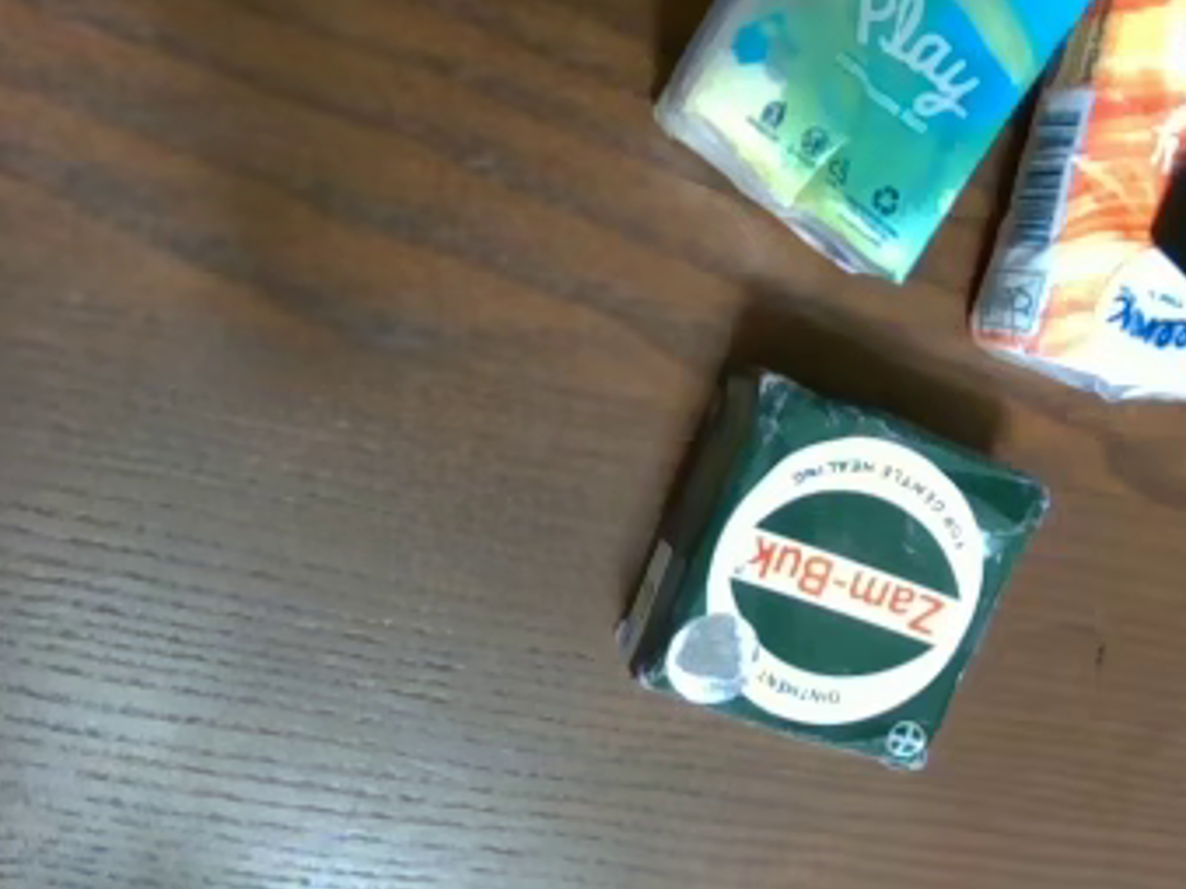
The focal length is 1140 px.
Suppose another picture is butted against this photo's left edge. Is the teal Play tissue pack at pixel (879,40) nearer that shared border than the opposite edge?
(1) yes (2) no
2
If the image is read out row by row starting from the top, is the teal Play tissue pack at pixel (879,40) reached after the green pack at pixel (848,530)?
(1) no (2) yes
1
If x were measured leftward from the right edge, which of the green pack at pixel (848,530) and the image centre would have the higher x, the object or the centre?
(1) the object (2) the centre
2
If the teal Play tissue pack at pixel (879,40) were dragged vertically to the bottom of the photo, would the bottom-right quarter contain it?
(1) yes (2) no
1
